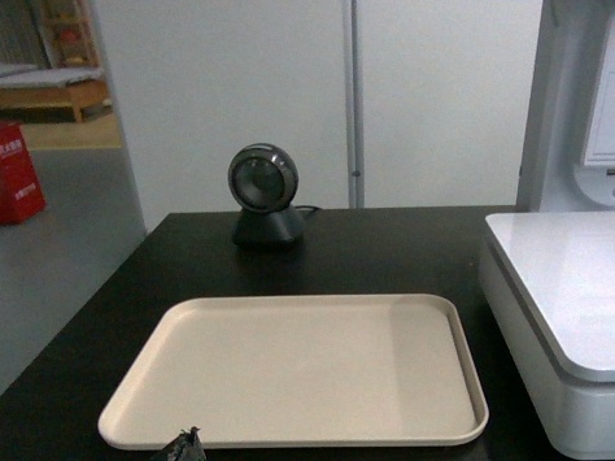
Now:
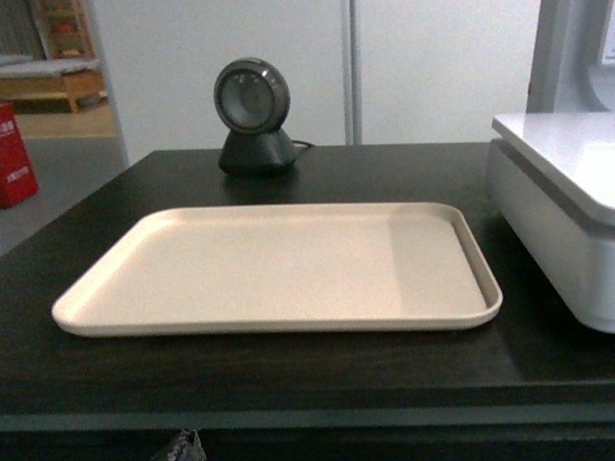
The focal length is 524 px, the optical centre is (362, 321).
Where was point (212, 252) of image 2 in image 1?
[232, 349]
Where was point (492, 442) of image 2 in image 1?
out of view
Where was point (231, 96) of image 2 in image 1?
[244, 178]
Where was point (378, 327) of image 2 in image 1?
[380, 443]
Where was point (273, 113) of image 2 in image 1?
[282, 195]
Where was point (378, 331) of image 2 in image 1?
[380, 446]
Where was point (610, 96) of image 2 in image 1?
[593, 189]
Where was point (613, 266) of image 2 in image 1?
[580, 409]
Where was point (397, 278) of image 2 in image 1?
[397, 385]
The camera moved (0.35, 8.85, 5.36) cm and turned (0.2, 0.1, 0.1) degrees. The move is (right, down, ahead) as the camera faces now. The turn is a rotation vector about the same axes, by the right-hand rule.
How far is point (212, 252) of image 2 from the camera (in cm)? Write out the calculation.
Match in image 1: (232, 349)
Lens distortion: small
Corrected for the turn = (232, 349) rotated by (-0.2, -0.1, -0.1) degrees = (231, 351)
Shift in y = 351 - 252 = 99 px
Pixels from centre = 351 - 321 = 30 px
Depth = (focal length · move down - pixels from centre · move ahead) / shift = (524 · 8.85 - 30 · 5.36) / 99 = (4637.4 - 160.8) / 99 = 4476.6 / 99 = 45.2 cm
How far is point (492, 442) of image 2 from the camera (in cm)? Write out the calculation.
Match in image 1: out of view, so can't triangulate
Depth by eye ≈ 30.0 cm
